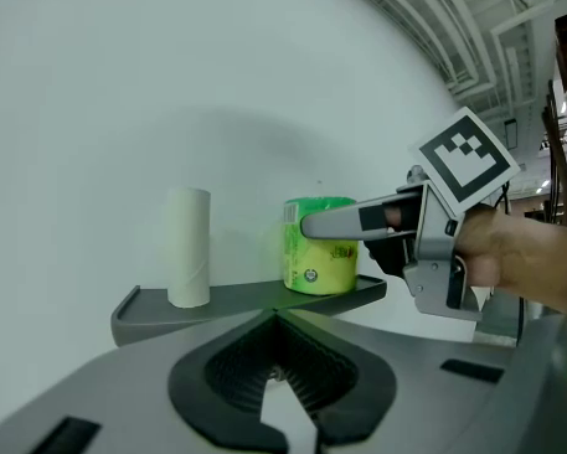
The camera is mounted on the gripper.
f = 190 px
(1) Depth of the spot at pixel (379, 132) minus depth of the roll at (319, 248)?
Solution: approx. 19.2 cm
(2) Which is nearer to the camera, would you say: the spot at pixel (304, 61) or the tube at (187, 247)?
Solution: the tube at (187, 247)
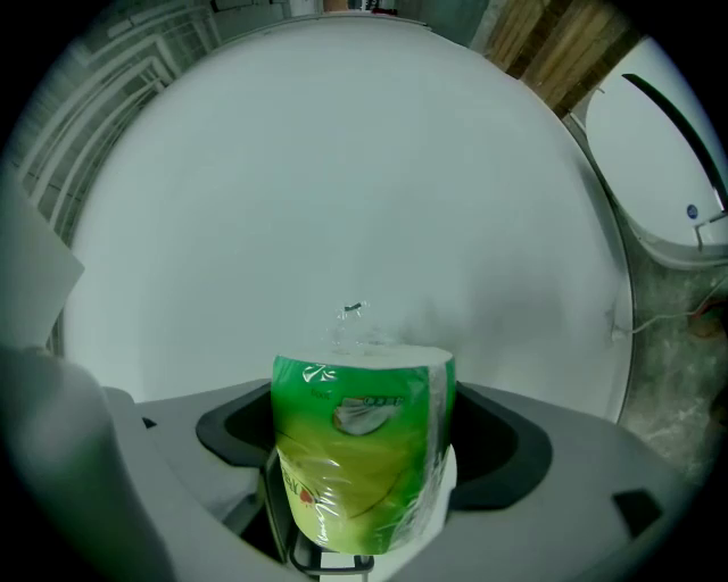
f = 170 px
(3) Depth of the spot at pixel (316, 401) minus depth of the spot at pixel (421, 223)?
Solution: approx. -9.9 cm
